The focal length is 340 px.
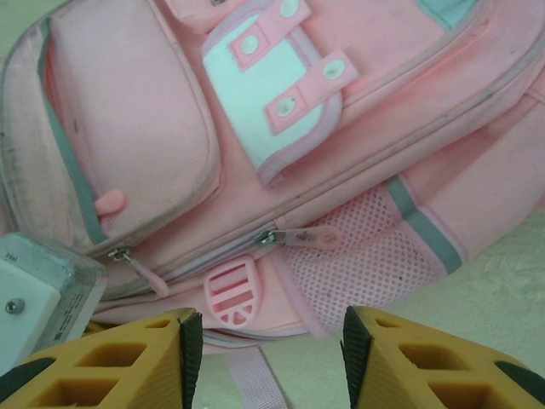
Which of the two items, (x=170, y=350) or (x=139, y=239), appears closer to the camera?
(x=170, y=350)

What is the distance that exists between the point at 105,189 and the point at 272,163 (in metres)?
0.11

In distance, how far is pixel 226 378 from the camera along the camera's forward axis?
0.737ft

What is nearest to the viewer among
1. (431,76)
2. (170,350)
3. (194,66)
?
(170,350)

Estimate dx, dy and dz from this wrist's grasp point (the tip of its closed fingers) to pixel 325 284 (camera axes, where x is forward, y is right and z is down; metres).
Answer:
(0.097, 0.031, 0.013)

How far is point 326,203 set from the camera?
7.47 inches

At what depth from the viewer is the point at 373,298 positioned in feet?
0.60

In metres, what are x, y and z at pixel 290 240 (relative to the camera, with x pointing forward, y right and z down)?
(0.192, 0.012, 0.022)

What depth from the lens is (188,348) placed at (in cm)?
8.3

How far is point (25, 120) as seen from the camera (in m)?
0.25

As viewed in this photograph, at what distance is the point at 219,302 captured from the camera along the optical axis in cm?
19.6

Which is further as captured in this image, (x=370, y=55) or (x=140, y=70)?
(x=140, y=70)

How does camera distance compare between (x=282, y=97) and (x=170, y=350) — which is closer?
(x=170, y=350)

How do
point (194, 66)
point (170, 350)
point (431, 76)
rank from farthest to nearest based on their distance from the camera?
point (194, 66) > point (431, 76) > point (170, 350)

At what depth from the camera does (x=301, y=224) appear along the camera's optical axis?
193mm

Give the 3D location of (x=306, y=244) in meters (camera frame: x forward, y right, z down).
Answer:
(0.193, 0.020, 0.024)

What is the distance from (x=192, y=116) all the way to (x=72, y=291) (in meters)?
0.12

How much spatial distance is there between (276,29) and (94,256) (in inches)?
7.11

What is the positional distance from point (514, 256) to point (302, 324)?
13.0 cm

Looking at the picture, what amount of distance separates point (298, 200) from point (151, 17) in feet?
0.61

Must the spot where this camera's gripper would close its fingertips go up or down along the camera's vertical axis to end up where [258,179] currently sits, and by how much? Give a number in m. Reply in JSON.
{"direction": "up", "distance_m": 0.047}

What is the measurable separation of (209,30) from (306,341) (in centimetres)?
22.2

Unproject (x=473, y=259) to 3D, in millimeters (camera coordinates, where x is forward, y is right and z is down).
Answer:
(199, 122, 34)

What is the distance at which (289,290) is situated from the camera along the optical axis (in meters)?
0.20

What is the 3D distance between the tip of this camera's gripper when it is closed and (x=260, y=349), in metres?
0.14

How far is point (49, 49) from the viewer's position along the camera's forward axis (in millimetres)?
270

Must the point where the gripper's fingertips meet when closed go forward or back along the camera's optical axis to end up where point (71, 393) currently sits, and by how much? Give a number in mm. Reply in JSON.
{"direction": "back", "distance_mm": 34}
